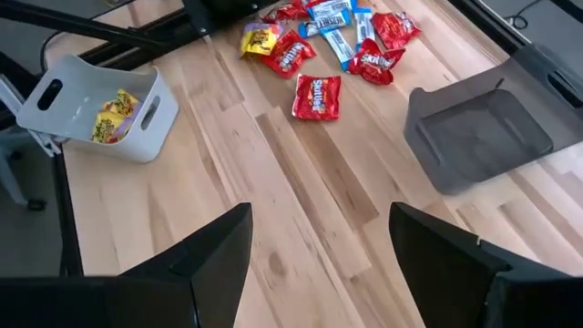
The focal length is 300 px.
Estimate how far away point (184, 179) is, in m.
0.452
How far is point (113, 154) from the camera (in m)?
0.452
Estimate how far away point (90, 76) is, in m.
0.495
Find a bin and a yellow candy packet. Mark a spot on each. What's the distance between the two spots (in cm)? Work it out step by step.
Bin: at (77, 86), depth ≈ 49.7 cm
Yellow candy packet: at (261, 33), depth ≈ 52.9 cm
Difference across the image ≈ 32.6 cm
Depth difference = 52.9 − 49.7 = 3.2 cm
Distance = √(difference across the image² + depth difference²) = √(32.6² + 3.2²) = 32.8 cm
